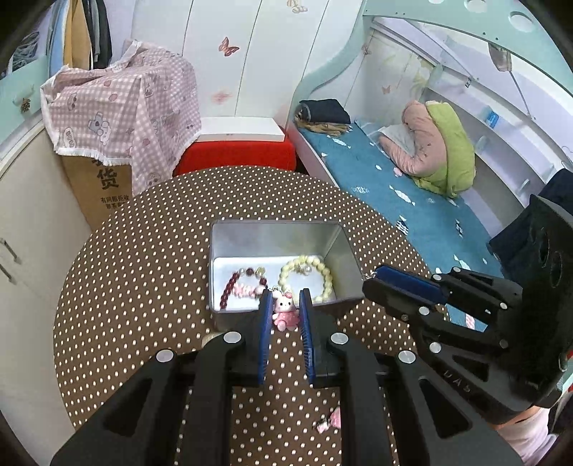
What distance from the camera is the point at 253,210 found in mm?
330

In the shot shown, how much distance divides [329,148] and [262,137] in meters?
0.396

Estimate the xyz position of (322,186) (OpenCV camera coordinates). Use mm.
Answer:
(67, -102, 409)

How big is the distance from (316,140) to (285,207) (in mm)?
1022

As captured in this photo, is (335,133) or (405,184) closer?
(405,184)

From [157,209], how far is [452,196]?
1.629 m

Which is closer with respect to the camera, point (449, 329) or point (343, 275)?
point (449, 329)

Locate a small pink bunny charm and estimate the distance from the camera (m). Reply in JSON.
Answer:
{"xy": [284, 311], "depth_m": 0.123}

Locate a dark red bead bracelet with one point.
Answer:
[237,283]

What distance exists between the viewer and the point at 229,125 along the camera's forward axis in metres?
1.191

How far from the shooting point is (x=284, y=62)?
1091mm

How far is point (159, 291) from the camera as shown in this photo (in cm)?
21.8

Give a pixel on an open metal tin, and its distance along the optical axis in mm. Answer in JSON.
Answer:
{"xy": [271, 240], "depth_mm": 251}

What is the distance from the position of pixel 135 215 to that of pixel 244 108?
1.339 m

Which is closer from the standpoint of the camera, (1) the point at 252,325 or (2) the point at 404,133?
(1) the point at 252,325

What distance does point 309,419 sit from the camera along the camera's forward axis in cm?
16.6

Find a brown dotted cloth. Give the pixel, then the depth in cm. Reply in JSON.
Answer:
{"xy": [143, 269], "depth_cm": 22.7}

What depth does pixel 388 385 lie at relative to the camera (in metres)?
0.063

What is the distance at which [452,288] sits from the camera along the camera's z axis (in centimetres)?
13.3

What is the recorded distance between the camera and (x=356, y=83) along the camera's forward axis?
4.232ft

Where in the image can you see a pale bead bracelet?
(311, 272)

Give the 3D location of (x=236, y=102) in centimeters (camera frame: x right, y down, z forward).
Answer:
(-34.0, -91.6, 124.4)
